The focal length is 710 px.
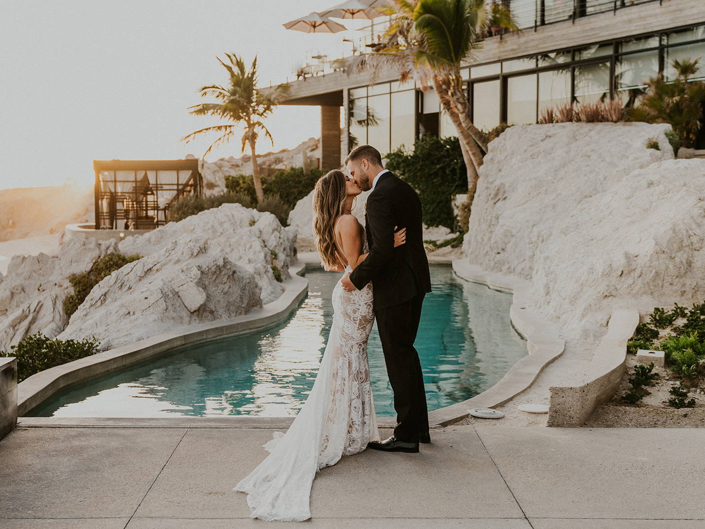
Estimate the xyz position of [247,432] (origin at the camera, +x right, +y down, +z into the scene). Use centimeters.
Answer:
(-75, 121, 509)

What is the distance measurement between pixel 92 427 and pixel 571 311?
728cm

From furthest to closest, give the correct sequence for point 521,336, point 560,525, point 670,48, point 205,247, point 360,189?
point 670,48 > point 205,247 > point 521,336 > point 360,189 > point 560,525

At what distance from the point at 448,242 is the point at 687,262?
14738mm

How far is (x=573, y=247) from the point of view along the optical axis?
1188cm

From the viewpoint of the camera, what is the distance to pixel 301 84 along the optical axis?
40230 millimetres

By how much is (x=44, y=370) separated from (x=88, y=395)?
37.1 inches

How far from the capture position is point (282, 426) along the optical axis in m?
5.24

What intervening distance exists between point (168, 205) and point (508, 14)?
1710 cm

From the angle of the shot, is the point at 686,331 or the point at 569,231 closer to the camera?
the point at 686,331

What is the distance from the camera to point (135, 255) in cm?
1520

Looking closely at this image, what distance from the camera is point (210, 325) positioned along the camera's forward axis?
1097cm

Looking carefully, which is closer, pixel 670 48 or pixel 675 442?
pixel 675 442

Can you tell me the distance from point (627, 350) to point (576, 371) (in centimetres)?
104

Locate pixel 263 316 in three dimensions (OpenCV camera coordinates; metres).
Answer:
(-1.52, 0.88, 12.15)

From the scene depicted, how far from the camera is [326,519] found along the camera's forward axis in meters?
3.72

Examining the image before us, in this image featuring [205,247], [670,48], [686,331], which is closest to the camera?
[686,331]

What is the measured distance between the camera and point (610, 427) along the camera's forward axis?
17.7 ft

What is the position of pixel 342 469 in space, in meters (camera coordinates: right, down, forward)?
(-0.06, 1.28, 4.42)

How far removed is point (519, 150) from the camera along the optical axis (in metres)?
20.3

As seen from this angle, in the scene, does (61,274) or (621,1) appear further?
(621,1)

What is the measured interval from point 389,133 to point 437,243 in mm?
10870

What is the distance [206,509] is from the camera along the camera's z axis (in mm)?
3810
